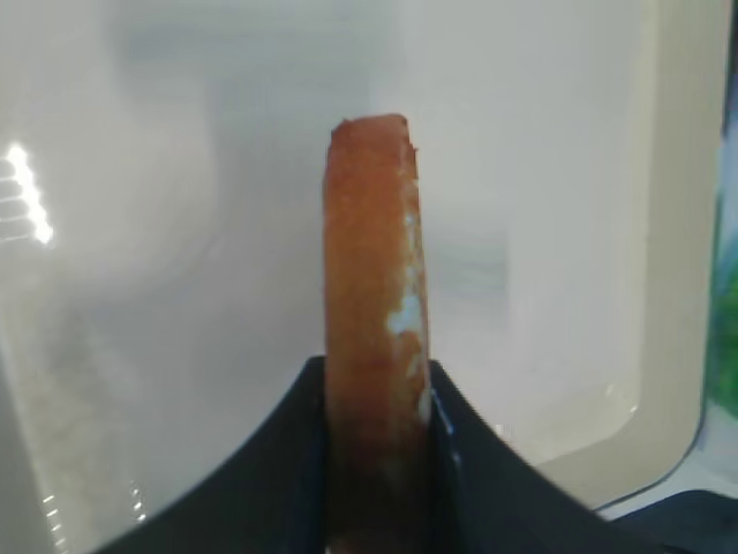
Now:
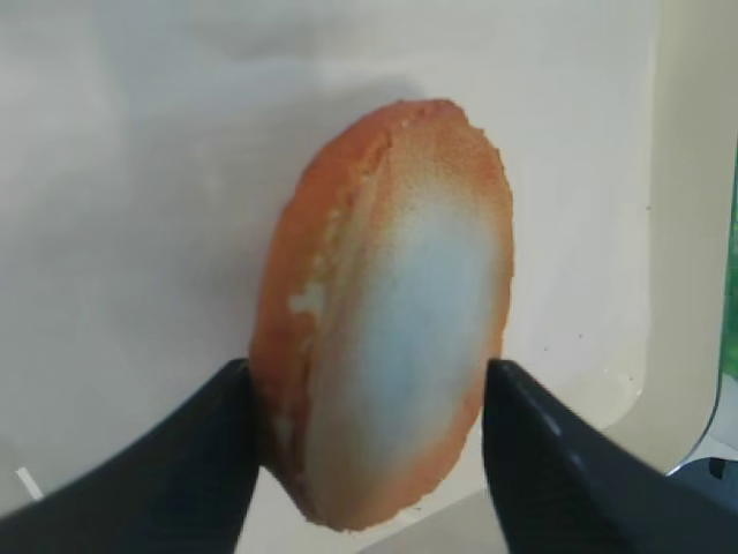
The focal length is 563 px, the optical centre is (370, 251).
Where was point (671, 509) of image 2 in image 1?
on the gripper
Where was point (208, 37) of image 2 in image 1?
[287, 67]
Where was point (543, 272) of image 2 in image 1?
[547, 278]
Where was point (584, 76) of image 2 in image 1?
[583, 115]
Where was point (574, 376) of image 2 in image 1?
[575, 377]
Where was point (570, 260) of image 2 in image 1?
[571, 270]
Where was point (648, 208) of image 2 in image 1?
[642, 231]
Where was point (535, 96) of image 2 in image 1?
[541, 128]
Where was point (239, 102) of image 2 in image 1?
[306, 116]
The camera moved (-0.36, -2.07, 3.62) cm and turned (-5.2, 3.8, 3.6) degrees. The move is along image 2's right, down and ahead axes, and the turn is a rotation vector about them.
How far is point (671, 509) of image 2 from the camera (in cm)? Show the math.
Same point in image 1: it moves with the camera, so can't triangulate
Depth by eye ≈ 6.6 cm
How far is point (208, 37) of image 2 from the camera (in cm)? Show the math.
Same point in image 1: (287, 67)
Lens distortion: small
With the camera's turn undone = (287, 67) rotated by (5.2, -3.8, -3.6) degrees = (231, 13)
Parallax in y = 13 - 37 = -24 px
Pixels from centre = 13 - 251 = -238 px
Depth = (focal length * move down - pixels from centre * move ahead) / parallax = (563 * (-2.07) - (-238) * 3.62) / (-24) = (-1165.41 - (-861.56)) / (-24) = -303.85 / (-24) = 12.7 cm
